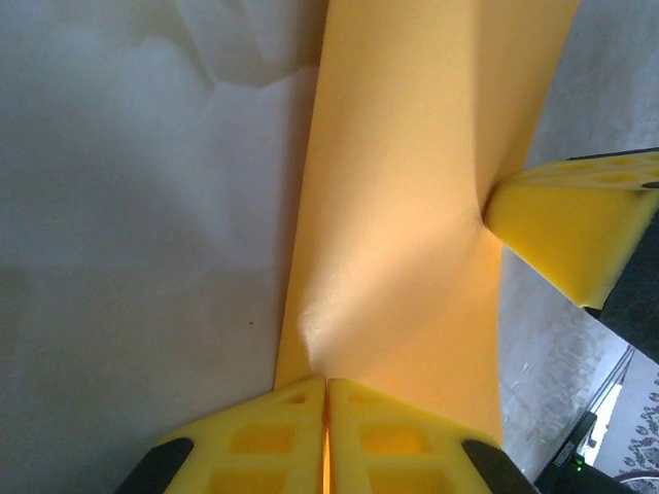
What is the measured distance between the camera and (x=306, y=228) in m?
0.076

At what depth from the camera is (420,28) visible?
81mm

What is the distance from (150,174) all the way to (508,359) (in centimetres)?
18.2

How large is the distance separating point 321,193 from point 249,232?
0.055 feet

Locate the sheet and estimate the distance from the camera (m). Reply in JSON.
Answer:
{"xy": [412, 197], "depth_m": 0.097}

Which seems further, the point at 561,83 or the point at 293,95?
the point at 561,83

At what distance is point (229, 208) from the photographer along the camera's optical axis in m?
0.064

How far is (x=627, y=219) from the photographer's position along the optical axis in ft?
0.310

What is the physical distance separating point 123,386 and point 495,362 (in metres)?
0.157

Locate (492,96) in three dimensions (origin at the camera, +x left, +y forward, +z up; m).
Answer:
(-0.046, 0.109, 0.042)

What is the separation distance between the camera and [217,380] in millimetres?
73

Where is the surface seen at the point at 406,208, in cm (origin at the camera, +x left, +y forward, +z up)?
(-2.0, 9.7, 1.0)

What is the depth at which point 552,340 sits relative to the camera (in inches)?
9.22

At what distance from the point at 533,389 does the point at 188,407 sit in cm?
23.2

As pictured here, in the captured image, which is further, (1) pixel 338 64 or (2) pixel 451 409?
(2) pixel 451 409

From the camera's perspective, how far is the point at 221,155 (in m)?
0.061

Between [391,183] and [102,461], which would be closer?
[102,461]

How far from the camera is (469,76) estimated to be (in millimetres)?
98
